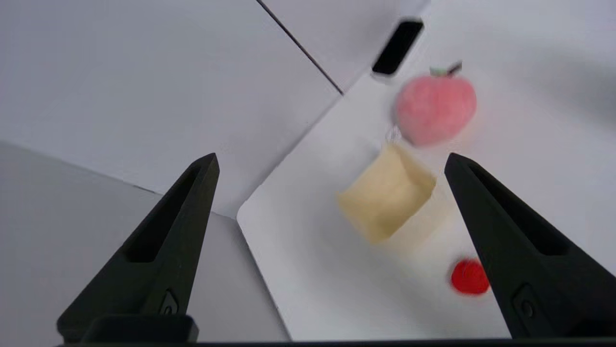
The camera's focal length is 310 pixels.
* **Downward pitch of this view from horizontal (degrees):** 47
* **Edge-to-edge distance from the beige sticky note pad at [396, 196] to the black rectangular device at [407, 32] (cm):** 22.5
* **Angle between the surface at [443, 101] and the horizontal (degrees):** 27
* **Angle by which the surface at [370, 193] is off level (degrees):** 77
